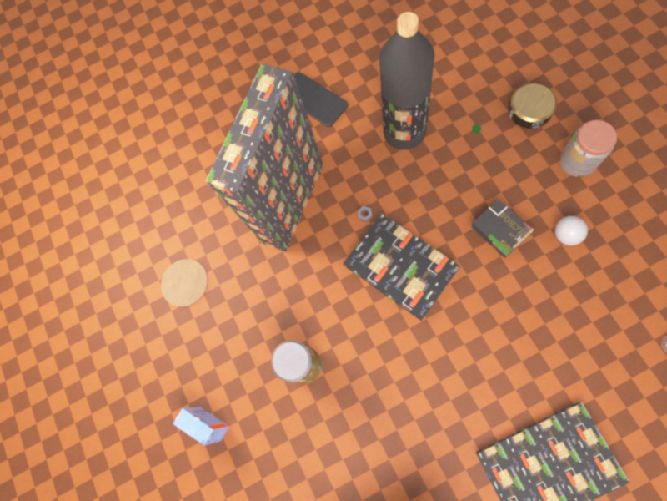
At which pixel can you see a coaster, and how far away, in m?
(184,283), 0.963 m

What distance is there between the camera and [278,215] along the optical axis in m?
0.845

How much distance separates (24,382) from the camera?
0.952 meters

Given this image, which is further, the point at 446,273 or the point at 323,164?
the point at 323,164

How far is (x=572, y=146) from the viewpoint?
0.868m

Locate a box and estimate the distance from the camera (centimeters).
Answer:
(501, 228), 89.2 centimeters

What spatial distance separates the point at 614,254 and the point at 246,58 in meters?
0.859

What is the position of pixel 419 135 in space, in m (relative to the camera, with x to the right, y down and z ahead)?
(0.168, -0.224, 0.950)

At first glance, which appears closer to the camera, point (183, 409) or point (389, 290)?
point (183, 409)

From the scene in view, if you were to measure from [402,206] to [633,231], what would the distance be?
41.9 centimetres

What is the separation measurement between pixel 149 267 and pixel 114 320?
122mm

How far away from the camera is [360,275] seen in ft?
2.995

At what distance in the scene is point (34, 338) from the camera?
97.5cm

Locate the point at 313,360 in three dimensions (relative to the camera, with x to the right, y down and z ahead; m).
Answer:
(-0.033, 0.179, 0.794)

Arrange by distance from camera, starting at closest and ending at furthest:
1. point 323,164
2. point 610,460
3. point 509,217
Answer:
point 610,460 → point 509,217 → point 323,164

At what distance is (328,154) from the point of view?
100.6cm

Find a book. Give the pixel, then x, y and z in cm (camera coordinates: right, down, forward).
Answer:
[401, 266], at (12.7, 3.0, 90.7)

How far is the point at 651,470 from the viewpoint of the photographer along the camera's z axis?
0.779 meters

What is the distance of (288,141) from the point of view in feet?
2.554

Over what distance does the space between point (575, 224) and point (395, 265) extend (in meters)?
0.321

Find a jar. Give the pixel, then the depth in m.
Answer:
(588,148), 0.835 m
